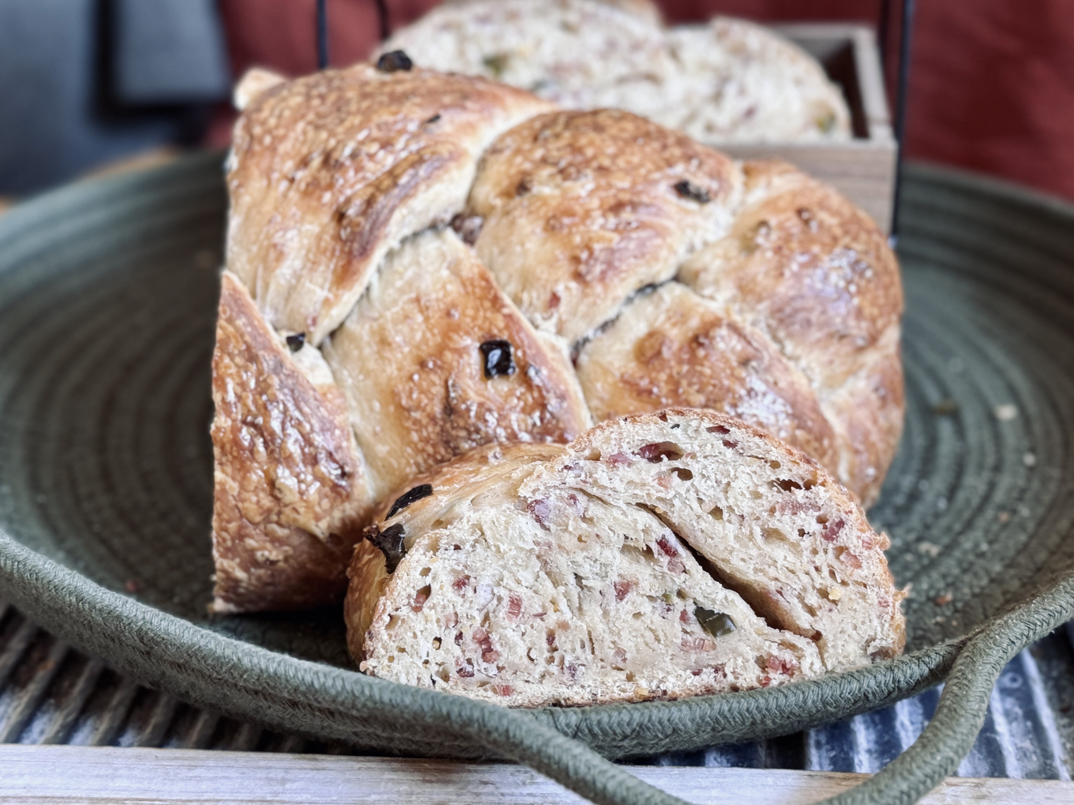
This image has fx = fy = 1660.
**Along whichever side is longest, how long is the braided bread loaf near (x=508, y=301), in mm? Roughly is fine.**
169

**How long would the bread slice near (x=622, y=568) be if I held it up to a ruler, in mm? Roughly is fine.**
118

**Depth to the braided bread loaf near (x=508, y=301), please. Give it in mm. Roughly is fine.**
407

